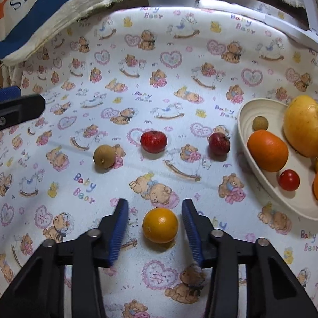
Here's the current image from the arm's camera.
<question>Length of the straight line joining the dark red fruit at pixel (219, 143) and the small yellow-orange fruit at pixel (160, 224)? In m, please.</question>
<answer>~0.101m</answer>
<question>What's the z-distance of the small yellow-orange fruit at pixel (160, 224) from the camera? In m, please.</question>
<answer>~0.105m</answer>
<question>Which of these is closer to the viewer: the bear cloth at pixel (181, 73) or the cream bowl at pixel (243, 116)?</question>
<answer>the cream bowl</answer>
